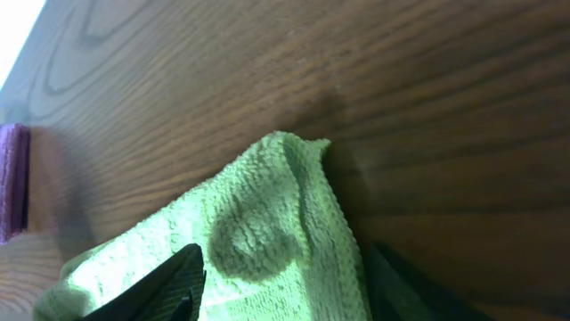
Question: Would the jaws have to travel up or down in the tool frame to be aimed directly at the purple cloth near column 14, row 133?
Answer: Down.

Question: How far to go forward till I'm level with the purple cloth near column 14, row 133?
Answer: About 10.1 inches.

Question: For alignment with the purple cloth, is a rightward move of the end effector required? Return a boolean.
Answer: False

